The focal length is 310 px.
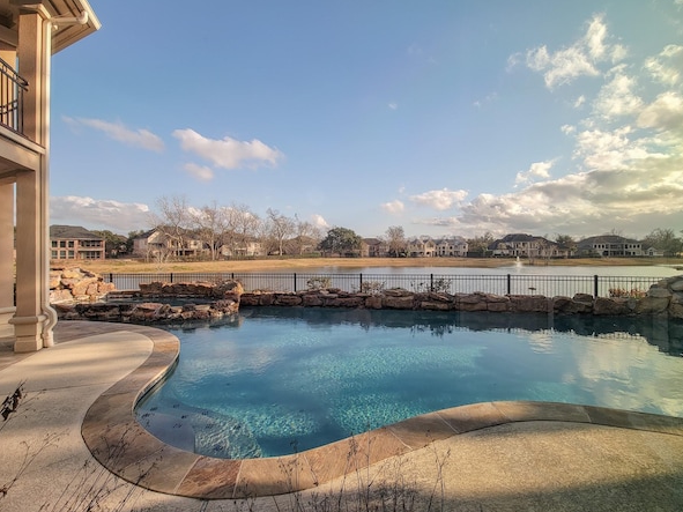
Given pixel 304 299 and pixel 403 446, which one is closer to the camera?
pixel 403 446

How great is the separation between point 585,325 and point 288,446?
404 inches

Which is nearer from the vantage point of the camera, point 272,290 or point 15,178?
point 15,178

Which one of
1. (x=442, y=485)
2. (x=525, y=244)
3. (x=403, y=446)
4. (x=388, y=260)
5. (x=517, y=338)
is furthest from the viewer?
(x=525, y=244)

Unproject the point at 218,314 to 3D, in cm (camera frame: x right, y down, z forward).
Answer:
(-440, 210, 1128)

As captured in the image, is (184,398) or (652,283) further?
(652,283)

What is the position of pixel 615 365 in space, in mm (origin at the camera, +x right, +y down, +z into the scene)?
(5686, 2268, 6301)

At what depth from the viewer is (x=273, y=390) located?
5.43 metres

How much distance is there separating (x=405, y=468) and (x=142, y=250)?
63.1 metres

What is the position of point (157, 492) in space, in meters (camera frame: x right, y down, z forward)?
(-1.38, 1.78, 2.39)

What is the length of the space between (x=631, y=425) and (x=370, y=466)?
2766 millimetres

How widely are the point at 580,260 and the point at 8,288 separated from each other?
46722 millimetres

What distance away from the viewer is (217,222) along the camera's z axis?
161ft

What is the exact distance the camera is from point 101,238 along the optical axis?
5011cm

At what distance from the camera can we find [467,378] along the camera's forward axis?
580 centimetres

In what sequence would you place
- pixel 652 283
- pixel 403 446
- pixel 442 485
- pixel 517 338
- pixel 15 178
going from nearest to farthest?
1. pixel 442 485
2. pixel 403 446
3. pixel 15 178
4. pixel 517 338
5. pixel 652 283

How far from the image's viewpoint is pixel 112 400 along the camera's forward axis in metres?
3.95

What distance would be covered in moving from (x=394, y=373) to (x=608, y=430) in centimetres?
347

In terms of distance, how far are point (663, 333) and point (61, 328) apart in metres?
16.1

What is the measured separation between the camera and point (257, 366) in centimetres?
649

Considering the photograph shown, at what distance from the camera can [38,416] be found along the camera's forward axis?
354 cm

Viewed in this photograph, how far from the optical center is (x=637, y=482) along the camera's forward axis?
2345 mm

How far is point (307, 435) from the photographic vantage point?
4.08m
